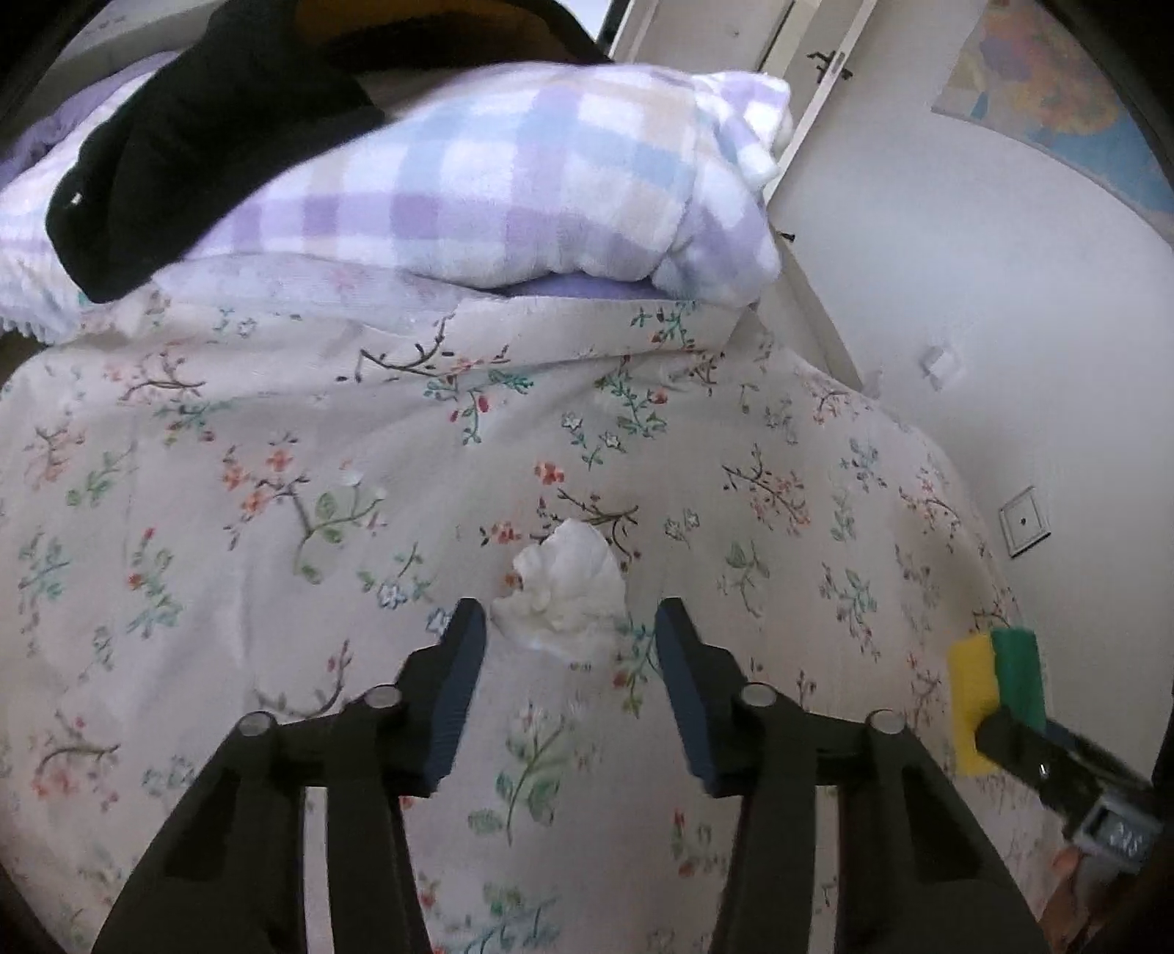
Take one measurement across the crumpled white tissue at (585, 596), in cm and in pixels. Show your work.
Real size ≈ 3.9 cm
Opposite edges: (513, 570), (626, 611)
Apparent size = √((626 - 513)² + (611 - 570)²) = 120 px
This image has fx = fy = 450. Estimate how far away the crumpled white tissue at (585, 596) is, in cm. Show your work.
Distance from the camera = focal length × real size / apparent size = 450 × 3.9 / 120 = 14.6 cm
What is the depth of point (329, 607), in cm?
11.4
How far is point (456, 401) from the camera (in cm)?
15.9
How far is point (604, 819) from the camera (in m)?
0.105
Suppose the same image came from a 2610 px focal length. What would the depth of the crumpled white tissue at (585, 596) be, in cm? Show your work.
Distance from the camera = focal length × real size / apparent size = 2610 × 3.9 / 120 = 84.8 cm
